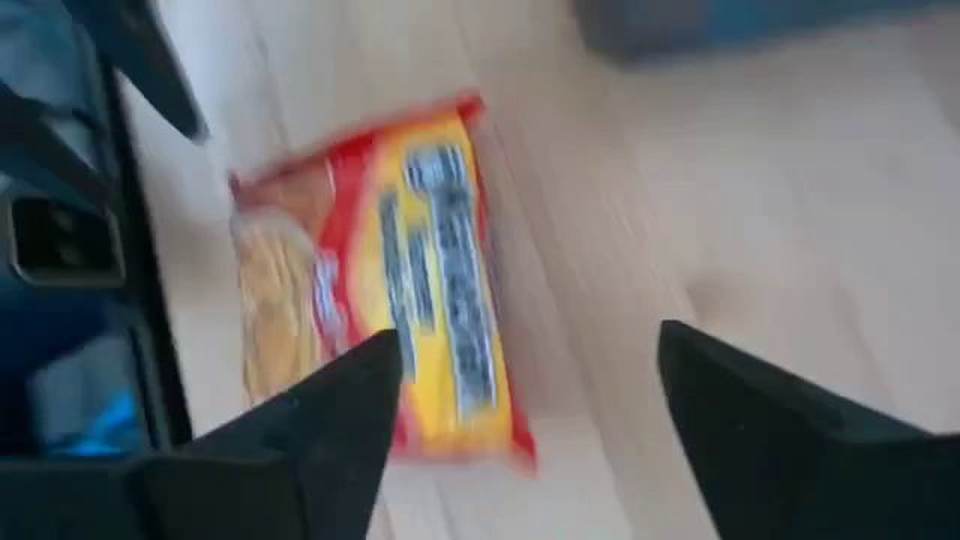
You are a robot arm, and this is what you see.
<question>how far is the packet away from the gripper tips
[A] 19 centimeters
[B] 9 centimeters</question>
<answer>[B] 9 centimeters</answer>
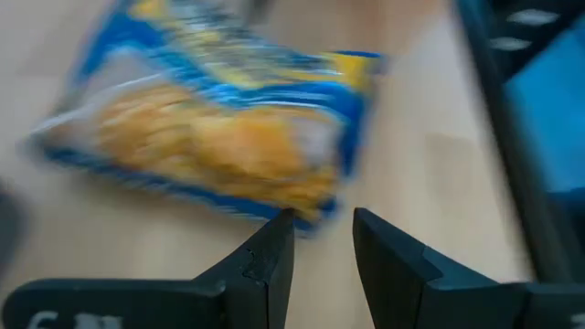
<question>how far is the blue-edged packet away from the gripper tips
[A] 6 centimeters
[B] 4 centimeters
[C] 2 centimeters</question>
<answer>[A] 6 centimeters</answer>
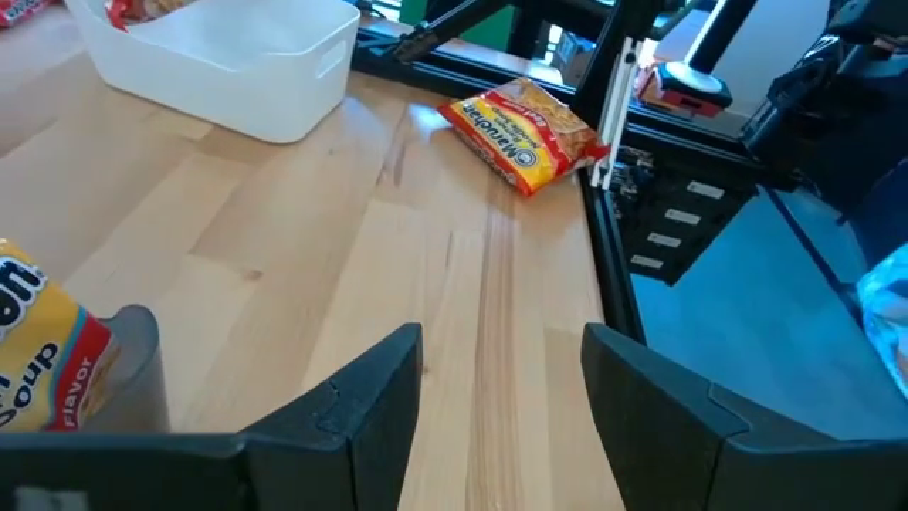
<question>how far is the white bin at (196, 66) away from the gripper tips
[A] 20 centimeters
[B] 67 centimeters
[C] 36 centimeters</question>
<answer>[C] 36 centimeters</answer>
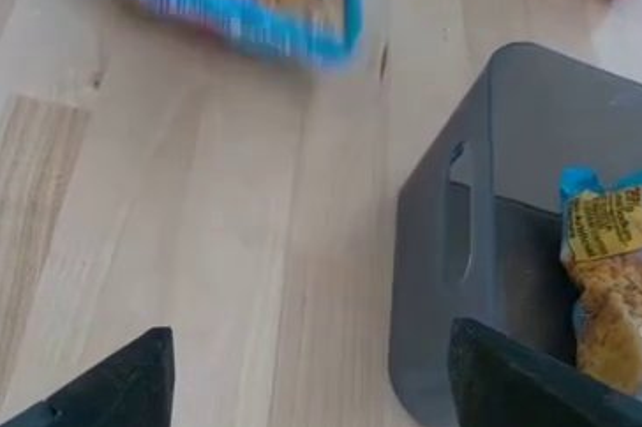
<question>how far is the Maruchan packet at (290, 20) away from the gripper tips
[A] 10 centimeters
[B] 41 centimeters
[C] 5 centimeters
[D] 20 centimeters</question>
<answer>[D] 20 centimeters</answer>
